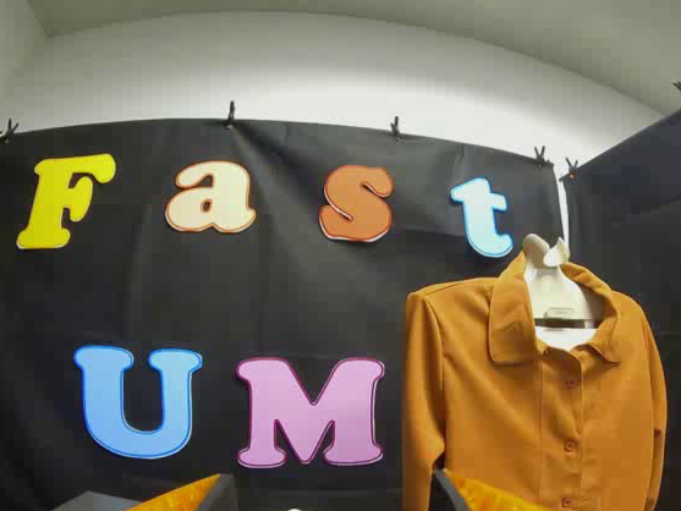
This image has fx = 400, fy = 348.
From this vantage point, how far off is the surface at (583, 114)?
1.591 metres
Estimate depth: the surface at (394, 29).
1.518 metres
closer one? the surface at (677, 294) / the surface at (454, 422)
the surface at (454, 422)
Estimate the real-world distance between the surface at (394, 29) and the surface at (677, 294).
1.597 metres
